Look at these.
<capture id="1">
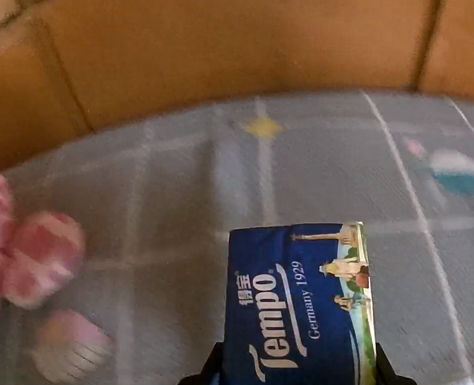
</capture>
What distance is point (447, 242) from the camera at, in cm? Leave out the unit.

17.6

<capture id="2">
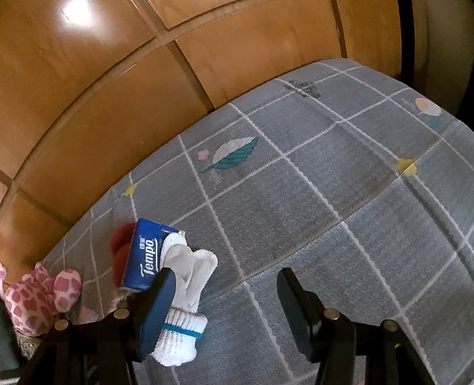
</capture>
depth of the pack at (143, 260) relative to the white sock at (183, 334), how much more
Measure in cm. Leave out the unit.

4.9

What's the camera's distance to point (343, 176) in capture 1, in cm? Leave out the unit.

22.4

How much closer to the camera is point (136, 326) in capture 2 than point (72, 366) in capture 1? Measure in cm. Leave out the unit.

9.6

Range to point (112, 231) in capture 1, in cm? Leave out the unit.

22.0

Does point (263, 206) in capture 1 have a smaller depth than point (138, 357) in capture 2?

no

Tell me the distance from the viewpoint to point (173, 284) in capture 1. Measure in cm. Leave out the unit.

18.6

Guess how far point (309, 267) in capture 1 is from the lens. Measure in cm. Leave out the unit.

10.0

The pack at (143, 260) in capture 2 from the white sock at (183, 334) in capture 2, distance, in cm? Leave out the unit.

8.2

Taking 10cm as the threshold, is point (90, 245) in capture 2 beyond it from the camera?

yes

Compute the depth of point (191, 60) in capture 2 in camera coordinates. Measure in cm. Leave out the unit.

31.0

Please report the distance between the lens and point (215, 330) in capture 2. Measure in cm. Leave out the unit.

16.4

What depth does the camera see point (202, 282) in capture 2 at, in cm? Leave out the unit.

17.8

